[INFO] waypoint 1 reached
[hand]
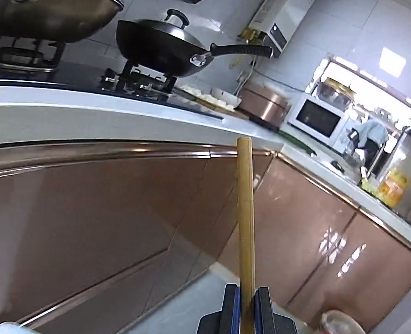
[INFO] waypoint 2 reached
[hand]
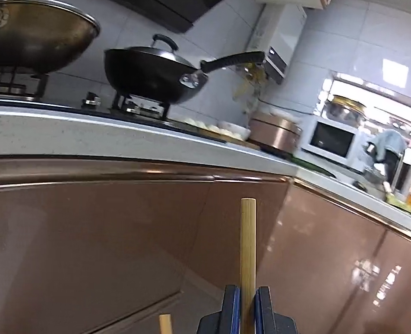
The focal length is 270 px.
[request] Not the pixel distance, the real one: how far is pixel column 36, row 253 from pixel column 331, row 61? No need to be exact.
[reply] 179 centimetres.
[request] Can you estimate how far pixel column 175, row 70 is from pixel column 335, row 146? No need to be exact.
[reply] 117 centimetres.
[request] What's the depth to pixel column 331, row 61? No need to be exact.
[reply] 151 centimetres.
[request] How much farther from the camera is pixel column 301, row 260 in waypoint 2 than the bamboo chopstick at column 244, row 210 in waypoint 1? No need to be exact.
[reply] 89 centimetres.
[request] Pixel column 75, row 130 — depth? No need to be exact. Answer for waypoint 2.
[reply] 30 centimetres.
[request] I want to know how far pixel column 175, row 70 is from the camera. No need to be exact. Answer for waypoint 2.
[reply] 63 centimetres.
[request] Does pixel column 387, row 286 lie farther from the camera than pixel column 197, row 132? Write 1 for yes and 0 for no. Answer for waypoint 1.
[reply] 1
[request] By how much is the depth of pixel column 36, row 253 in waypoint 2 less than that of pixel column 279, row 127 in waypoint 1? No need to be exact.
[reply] 127 centimetres.
